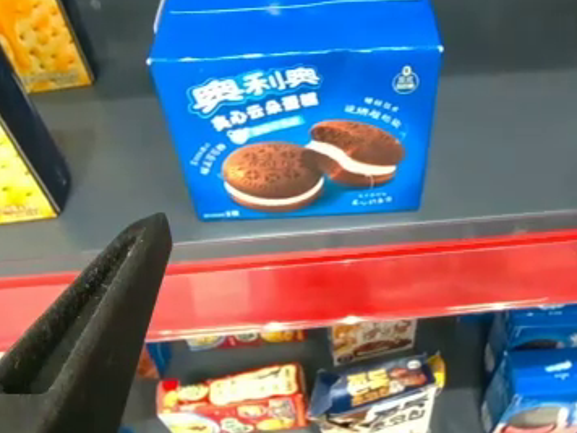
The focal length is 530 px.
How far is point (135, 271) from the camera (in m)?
0.105
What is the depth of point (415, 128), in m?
0.234
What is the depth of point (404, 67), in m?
0.211
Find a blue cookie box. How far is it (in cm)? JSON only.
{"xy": [299, 46], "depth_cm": 20.7}
